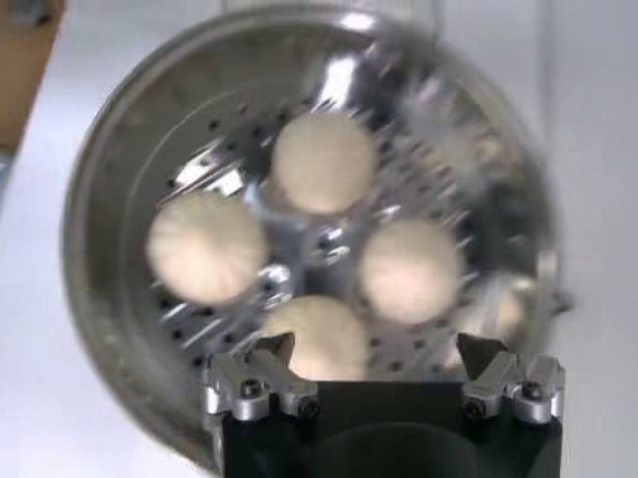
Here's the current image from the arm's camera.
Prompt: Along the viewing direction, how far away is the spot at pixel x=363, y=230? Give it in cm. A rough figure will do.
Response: 33

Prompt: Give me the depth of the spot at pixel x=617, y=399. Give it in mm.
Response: 468

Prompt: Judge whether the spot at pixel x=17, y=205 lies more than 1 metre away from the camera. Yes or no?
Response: No.

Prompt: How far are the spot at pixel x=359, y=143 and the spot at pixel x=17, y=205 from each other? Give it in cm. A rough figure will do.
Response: 36

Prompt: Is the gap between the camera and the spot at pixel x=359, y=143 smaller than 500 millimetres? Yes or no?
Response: Yes.

